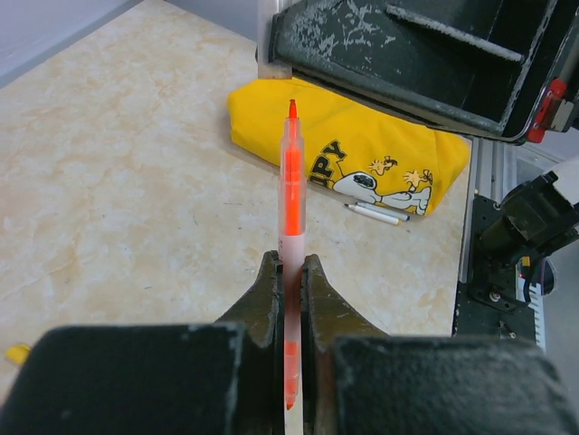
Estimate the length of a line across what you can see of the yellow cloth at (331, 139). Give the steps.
Actual size ≈ 35.1 cm
Edge pixels: (228, 103), (451, 182)
Apparent size = √((451 - 228)² + (182 - 103)²) = 237 px
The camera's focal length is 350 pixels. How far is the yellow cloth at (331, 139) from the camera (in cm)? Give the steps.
Depth = focal length × actual size / apparent size = 350 × 35.1 / 237 = 51.8 cm
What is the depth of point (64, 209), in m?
0.420
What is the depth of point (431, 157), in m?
0.511
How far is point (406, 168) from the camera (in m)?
0.497
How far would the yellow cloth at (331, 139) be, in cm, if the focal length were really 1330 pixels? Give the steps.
Depth = focal length × actual size / apparent size = 1330 × 35.1 / 237 = 197.0 cm
